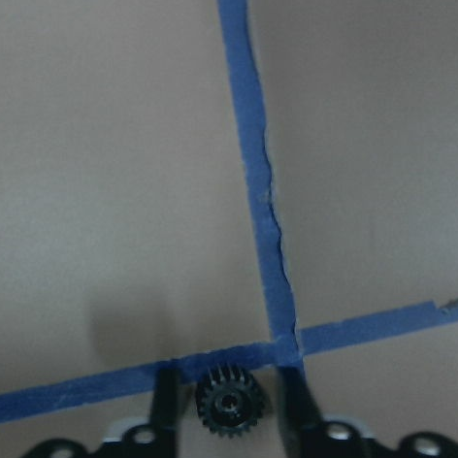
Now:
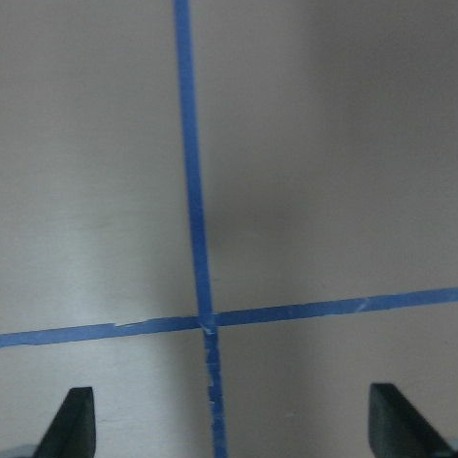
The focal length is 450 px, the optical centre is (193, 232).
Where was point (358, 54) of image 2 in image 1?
out of view
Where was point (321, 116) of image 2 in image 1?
out of view
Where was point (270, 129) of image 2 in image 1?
out of view
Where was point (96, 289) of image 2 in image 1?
out of view
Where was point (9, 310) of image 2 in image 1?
out of view
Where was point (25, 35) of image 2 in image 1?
out of view
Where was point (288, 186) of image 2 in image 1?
out of view
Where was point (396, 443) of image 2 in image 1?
on the gripper
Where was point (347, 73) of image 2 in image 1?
out of view
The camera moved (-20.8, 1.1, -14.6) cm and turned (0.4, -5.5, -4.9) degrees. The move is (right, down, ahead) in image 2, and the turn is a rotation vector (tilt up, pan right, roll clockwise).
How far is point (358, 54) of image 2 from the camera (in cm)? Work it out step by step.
In image 1: out of view, so can't triangulate
Depth by eye ≈ 28.3 cm
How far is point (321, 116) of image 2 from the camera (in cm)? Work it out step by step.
In image 1: out of view, so can't triangulate
Depth by eye ≈ 28.8 cm
